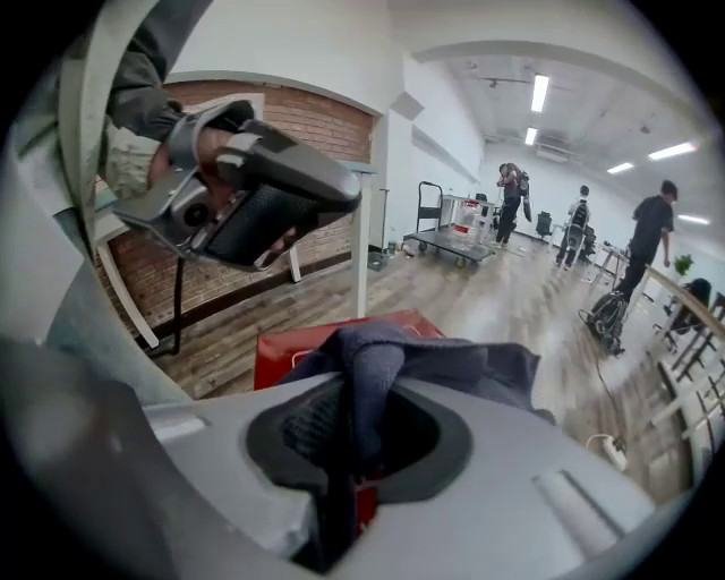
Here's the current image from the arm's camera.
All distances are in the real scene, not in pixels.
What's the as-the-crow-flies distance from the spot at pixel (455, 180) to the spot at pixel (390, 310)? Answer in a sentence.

It's about 3.90 m.

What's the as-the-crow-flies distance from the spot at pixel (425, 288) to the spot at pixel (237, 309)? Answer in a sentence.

It's about 1.38 m.

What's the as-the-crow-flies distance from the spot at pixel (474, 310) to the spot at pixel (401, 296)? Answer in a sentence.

It's about 0.52 m.

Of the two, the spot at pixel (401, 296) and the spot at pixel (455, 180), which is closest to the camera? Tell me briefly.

Closer: the spot at pixel (401, 296)

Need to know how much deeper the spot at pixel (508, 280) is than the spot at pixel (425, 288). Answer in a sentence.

Depth difference is 0.20 m.

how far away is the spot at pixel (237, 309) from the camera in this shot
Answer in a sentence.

I'd say 1.00 m.

